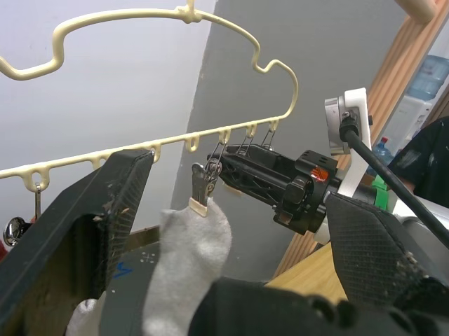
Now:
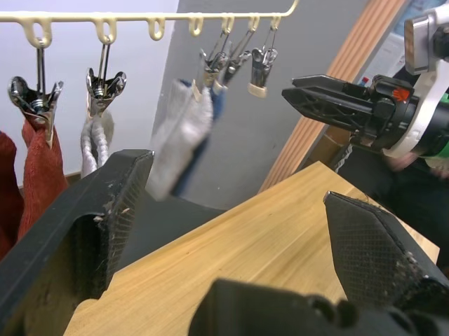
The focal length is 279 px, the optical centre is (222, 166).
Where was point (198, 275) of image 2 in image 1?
out of view
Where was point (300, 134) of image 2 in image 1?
hidden
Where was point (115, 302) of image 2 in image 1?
out of view
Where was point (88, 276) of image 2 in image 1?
on the gripper
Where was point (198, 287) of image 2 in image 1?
out of view
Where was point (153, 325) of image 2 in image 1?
out of view
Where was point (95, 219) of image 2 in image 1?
on the gripper
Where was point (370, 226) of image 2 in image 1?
on the gripper
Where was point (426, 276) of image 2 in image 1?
on the gripper
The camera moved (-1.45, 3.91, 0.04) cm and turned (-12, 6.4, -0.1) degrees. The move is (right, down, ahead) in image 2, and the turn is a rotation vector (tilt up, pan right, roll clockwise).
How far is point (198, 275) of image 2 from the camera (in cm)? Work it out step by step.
Match in image 1: out of view, so can't triangulate
Depth by eye ≈ 32.6 cm
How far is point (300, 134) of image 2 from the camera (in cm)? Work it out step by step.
Match in image 1: hidden, so can't triangulate
Depth by eye ≈ 57.0 cm
